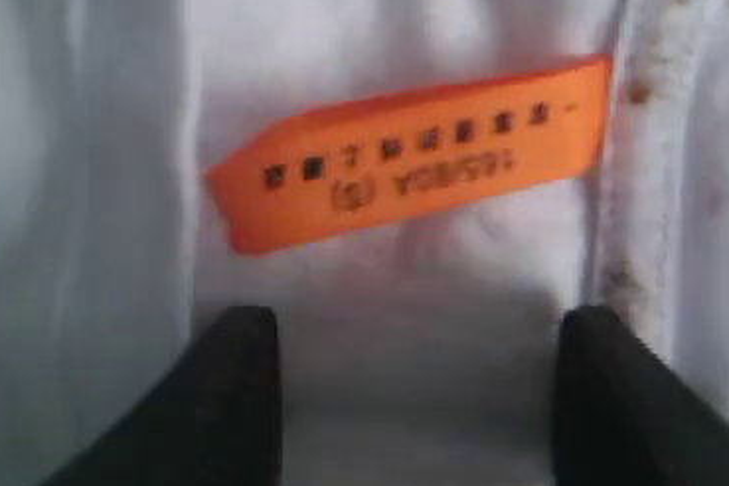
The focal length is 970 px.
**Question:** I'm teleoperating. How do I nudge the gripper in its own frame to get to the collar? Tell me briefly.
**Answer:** 3.0cm right, 4.0cm up and 1.7cm forward.

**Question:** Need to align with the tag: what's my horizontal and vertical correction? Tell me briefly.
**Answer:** Approximately 0.2cm left and 2.9cm up.

